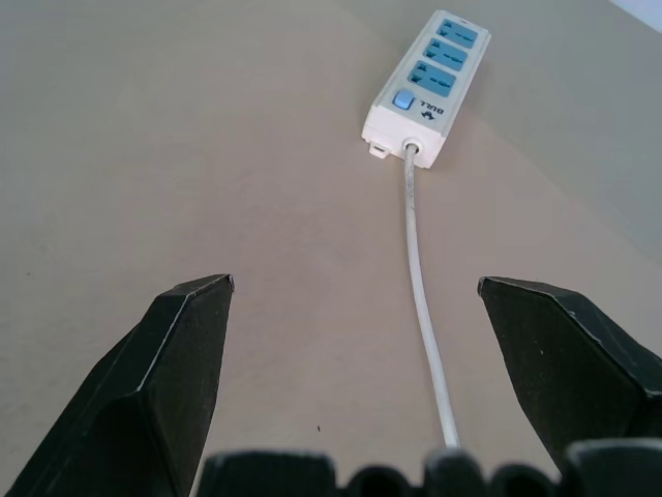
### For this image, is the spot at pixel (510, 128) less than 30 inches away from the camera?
yes

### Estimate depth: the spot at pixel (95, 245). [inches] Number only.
8.8

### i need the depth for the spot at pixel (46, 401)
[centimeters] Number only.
17.9

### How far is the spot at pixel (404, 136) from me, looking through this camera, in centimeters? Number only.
28.6

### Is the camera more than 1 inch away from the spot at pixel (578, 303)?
yes

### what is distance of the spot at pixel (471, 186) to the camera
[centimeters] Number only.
32.1

